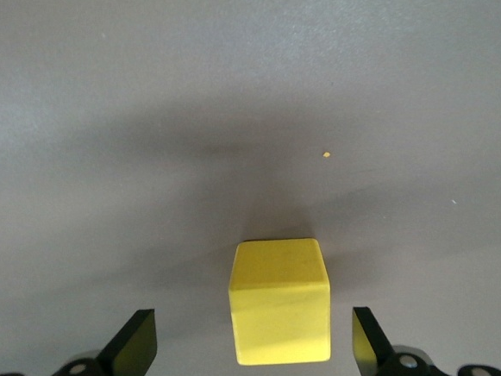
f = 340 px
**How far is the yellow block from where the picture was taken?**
0.160 m.

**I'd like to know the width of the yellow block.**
0.049 m.

